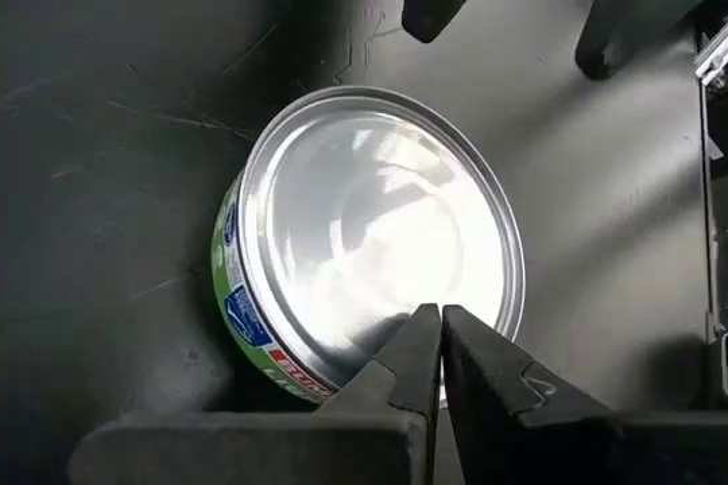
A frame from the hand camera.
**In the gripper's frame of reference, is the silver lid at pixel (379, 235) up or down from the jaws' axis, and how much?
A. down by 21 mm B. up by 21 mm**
B. up by 21 mm

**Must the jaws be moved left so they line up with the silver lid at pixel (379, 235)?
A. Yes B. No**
A. Yes

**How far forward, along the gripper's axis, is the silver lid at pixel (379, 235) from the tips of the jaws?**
7 mm

